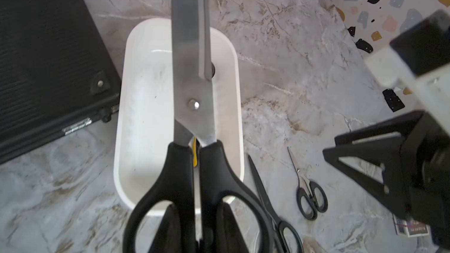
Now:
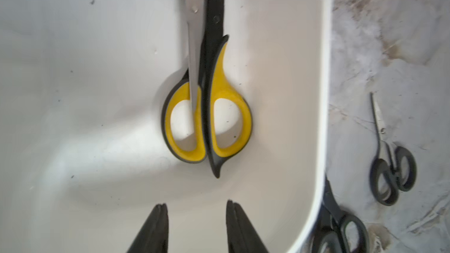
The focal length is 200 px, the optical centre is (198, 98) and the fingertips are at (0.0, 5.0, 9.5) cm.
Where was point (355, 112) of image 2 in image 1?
[280, 157]
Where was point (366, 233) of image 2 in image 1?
[299, 239]
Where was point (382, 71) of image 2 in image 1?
[292, 136]
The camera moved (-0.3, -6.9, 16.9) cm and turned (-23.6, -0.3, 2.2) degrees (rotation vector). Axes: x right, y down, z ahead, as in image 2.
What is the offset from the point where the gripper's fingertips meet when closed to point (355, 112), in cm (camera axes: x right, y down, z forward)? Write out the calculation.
Same point in image 1: (280, 157)
Lens distortion: small
Corrected for the turn = (280, 157) rotated by (23.6, 0.3, -2.2) degrees = (279, 70)
Parallax in x = 279 - 355 = -76 px
Pixels from centre = 279 - 198 = 81 px
Depth = (focal length × move right - pixels from centre × move ahead) / parallax = (200 × (-0.3) - 81 × 16.9) / (-76) = (-60 - 1368.9) / (-76) = -1428.9 / (-76) = 18.8 cm
Right of the camera = (x - centre x) × depth / focal length = (355 - 198) × 18.8 / 200 = 14.8 cm
Down from the camera = (y - centre y) × depth / focal length = (112 - 98) × 18.8 / 200 = 1.3 cm
From the fingertips = (right, down, depth) - fingertips = (14.8, 1.3, 18.8) - (0.0, 5.0, 9.5) = (14.8, -3.7, 9.3) cm
Is that point where the fingertips would close? no
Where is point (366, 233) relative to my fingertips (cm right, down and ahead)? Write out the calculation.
Same point in image 1: (299, 239)
Lens distortion: small
Corrected for the turn = (299, 239) rotated by (23.6, 0.3, -2.2) degrees = (287, 136)
Parallax in y = 136 - 233 = -97 px
Pixels from centre = 136 - 98 = 38 px
Depth = (focal length × move down - pixels from centre × move ahead) / parallax = (200 × (-6.9) - 38 × 16.9) / (-97) = (-1380 - 642.2) / (-97) = -2022.2 / (-97) = 20.8 cm
Right of the camera ≈ 17.5 cm
Down from the camera ≈ 13.2 cm
From the fingertips = (right, down, depth) - fingertips = (17.5, 13.2, 20.8) - (0.0, 5.0, 9.5) = (17.5, 8.2, 11.3) cm
Is that point where the fingertips would close? no
